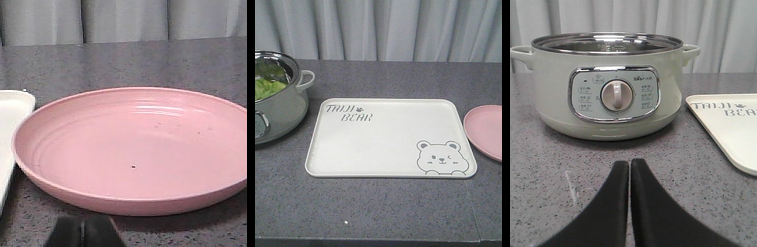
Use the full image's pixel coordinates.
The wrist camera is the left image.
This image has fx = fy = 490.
Query: Estimate how far from the lens the spot at pixel (224,148) is.
Result: About 0.399 metres from the camera.
Query: Find the difference in distance from the camera, the pink plate located at (144,145) versus the spot at pixel (9,173).
Result: Depth difference is 0.060 metres.
Query: How far apart are the pink plate located at (144,145) and the spot at pixel (133,21) in real space, point to point?
Result: Somewhere around 0.385 metres.
Query: What distance separates the spot at pixel (164,107) from the camera?
Result: The spot at pixel (164,107) sits about 0.464 metres away.
Query: What's the z-distance of the spot at pixel (133,21) from the camera?
Result: Close to 0.756 metres.
Query: What's the front-to-back distance from the spot at pixel (216,204) to the spot at pixel (140,37), relative to the camera?
Result: Roughly 0.420 metres farther from the camera.
Query: How far does the spot at pixel (21,105) lie from the point of view of this shot?
Result: It's 0.502 metres away.
